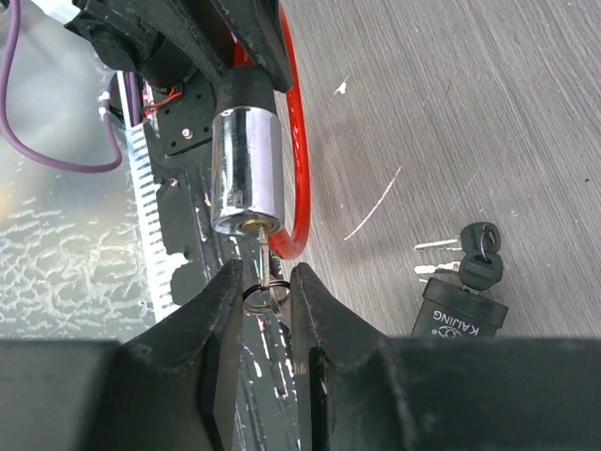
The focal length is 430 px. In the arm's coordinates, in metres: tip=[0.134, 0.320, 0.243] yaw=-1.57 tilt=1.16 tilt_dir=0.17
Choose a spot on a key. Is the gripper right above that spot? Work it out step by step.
Key: pixel (482, 266)
Spot straight below the gripper: (365, 305)
Gap right in the picture ≈ 0.090 m
Gap up in the picture ≈ 0.024 m
Picture right, in the arm's axes = (cos(yaw), sin(yaw)) = (cos(-1.57), sin(-1.57)) = (0.001, -1.000)
Picture up, in the arm's axes = (-sin(yaw), cos(yaw)) = (1.000, 0.001)
Move = gap right * picture right + gap up * picture up = 0.090 * (0.001, -1.000) + 0.024 * (1.000, 0.001) = (0.024, -0.090) m
Target = tip + move = (0.134, 0.320) + (0.024, -0.090) = (0.158, 0.230) m
Distance to move = sqrt(0.024^2 + (-0.090)^2) = 0.093 m
Lined up (within 0.02 m)? 0.093 >= 0.02, so no
